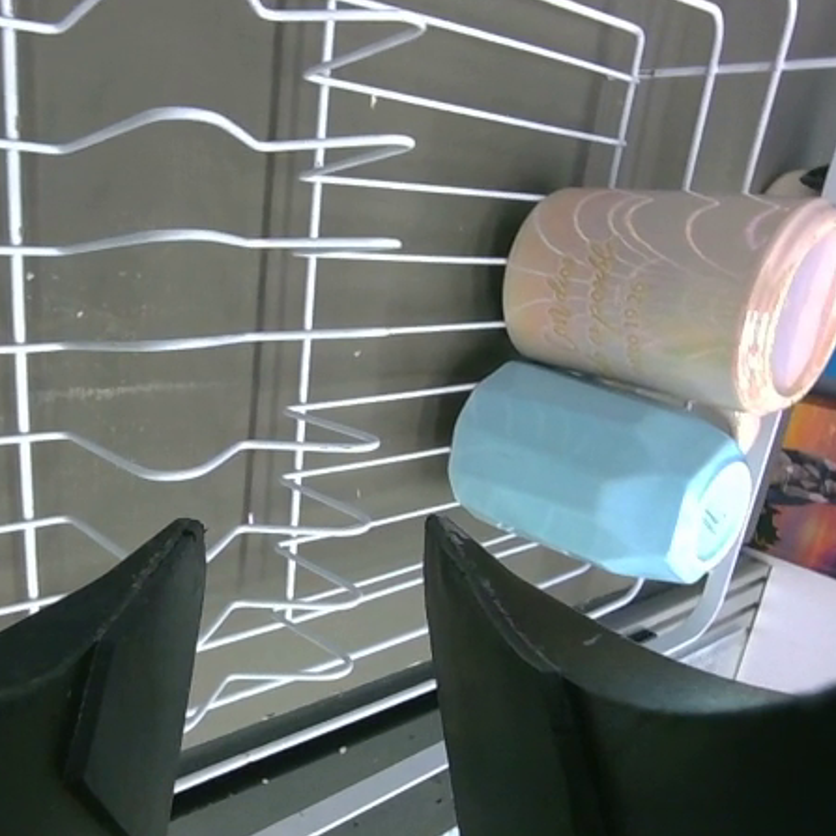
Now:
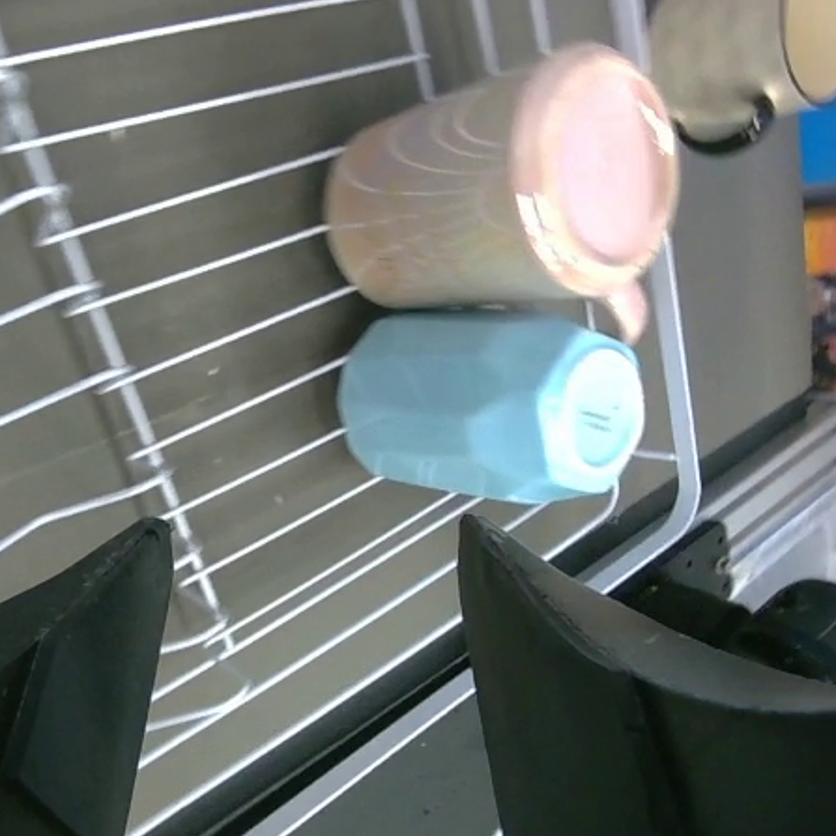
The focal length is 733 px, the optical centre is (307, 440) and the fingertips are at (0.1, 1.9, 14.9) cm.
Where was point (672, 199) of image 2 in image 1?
[827, 354]
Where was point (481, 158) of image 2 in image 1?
[711, 262]
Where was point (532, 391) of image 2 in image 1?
[681, 478]
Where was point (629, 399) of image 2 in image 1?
[736, 511]
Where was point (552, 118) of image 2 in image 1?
[797, 254]
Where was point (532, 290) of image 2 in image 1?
[700, 391]
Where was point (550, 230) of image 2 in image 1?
[758, 348]
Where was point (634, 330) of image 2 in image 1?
[742, 452]
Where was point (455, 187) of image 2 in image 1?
[673, 278]
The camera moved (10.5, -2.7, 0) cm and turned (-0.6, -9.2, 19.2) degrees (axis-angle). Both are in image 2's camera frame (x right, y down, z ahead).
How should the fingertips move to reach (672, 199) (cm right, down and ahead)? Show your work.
Same point in image 1: (827, 354)
Lens distortion: small
With the camera's turn undone = (827, 354) rotated by (0.6, 9.2, -19.2) degrees = (957, 123)
Disparity in x = 957 - 672 = 285 px
Pixels from centre = 957 - 307 = 650 px
Depth = (focal length × move right - pixels from centre × move ahead) / disparity = (733 × 10.5 - 650 × 0) / 285 = (7696.5 - 0) / 285 = 7696.5 / 285 = 27.0 cm
Right of the camera ≈ 13.6 cm
Down from the camera ≈ -9.0 cm
Offset = (right, down, depth) - fingertips = (13.6, -9.0, 27.0) - (0.1, 1.9, 14.9) = (13.5, -10.9, 12.1) cm
Between the fingers? no
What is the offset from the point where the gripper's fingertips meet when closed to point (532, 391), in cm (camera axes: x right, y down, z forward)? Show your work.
Same point in image 1: (681, 478)
Lens distortion: small
With the camera's turn undone = (681, 478) rotated by (0.6, 9.2, -19.2) degrees = (831, 315)
Disparity in x = 831 - 532 = 299 px
Pixels from centre = 831 - 307 = 524 px
Depth = (focal length × move right - pixels from centre × move ahead) / disparity = (733 × 10.5 - 524 × 0) / 299 = (7696.5 - 0) / 299 = 7696.5 / 299 = 25.7 cm
Right of the camera = (x - centre x) × depth / focal length = (532 - 307) × 25.7 / 733 = 7.9 cm
Down from the camera = (y - centre y) × depth / focal length = (391 - 440) × 25.7 / 733 = -1.7 cm
Offset = (right, down, depth) - fingertips = (7.9, -1.7, 25.7) - (0.1, 1.9, 14.9) = (7.8, -3.6, 10.8) cm
Between the fingers? no
